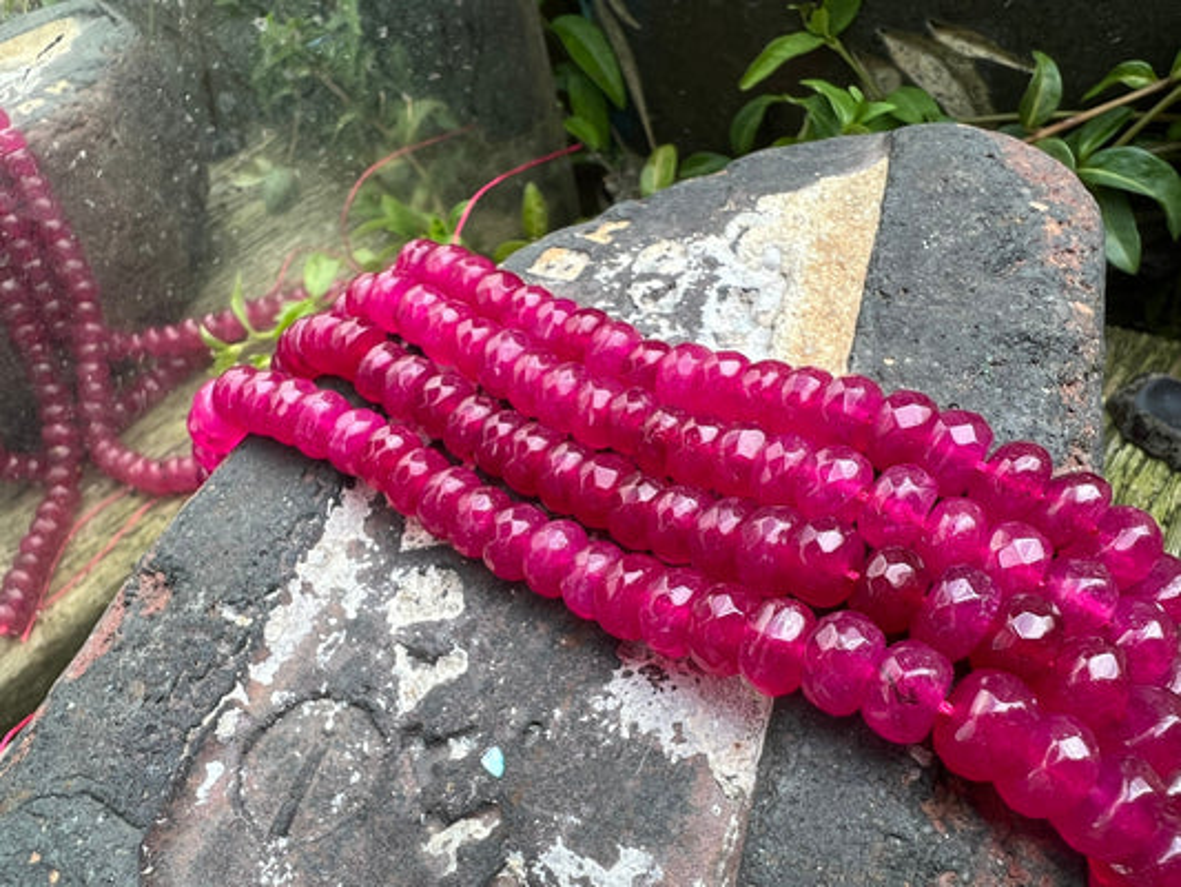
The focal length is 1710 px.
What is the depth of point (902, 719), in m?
0.130
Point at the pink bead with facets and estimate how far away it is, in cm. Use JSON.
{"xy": [776, 646], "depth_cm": 13.4}
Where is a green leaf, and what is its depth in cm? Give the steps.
Location: (592, 54)
Edge pixels: (563, 16), (625, 103)
Apparent size = sqrt((625 - 563)^2 + (103 - 16)^2) = 107 px
Physical size ≈ 1.6 cm
Distance from the camera = focal length * physical size / apparent size = 1710 * 1.6 / 107 = 25.6 cm
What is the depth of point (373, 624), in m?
0.154
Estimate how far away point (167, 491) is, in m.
0.203
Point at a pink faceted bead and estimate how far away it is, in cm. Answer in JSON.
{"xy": [1115, 812], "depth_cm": 12.4}
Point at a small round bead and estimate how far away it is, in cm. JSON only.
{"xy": [987, 726], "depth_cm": 12.7}
